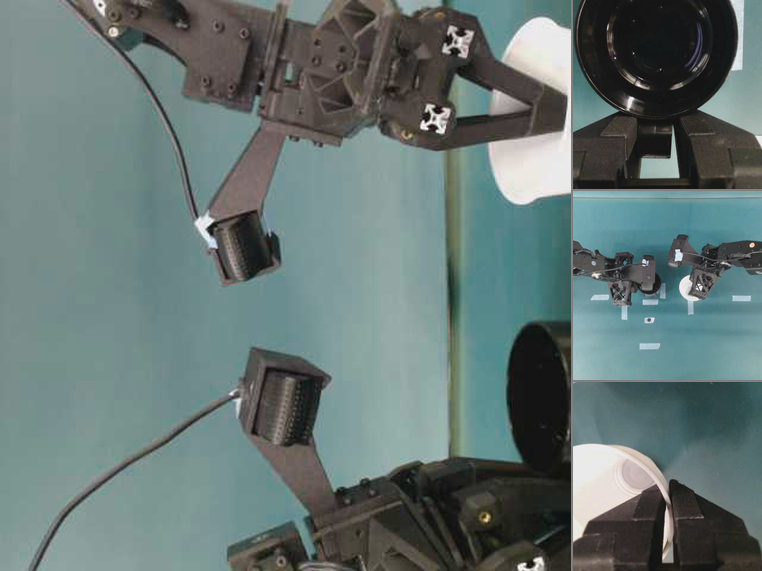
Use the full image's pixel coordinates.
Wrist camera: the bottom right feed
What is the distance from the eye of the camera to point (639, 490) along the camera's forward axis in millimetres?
193

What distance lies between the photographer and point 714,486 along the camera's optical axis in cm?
21.4

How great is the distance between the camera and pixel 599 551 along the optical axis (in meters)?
0.079

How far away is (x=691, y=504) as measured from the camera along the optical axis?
107 mm

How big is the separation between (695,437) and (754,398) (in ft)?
0.172

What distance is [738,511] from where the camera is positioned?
219 millimetres

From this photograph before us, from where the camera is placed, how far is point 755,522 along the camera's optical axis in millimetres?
222

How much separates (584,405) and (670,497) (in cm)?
11.5

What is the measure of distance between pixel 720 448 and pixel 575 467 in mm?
112

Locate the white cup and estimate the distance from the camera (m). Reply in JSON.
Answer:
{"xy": [592, 488], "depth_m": 0.165}

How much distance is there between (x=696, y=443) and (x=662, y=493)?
92mm

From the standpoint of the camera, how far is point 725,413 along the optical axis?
0.643 feet

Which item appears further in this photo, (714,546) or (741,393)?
(741,393)

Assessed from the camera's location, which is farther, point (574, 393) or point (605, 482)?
point (574, 393)

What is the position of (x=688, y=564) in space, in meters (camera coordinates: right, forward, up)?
(0.007, 0.078, -0.027)

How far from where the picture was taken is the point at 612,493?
178 millimetres

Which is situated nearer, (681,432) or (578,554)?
(578,554)

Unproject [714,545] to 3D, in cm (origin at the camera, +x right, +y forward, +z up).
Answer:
(1.4, 7.8, -2.1)
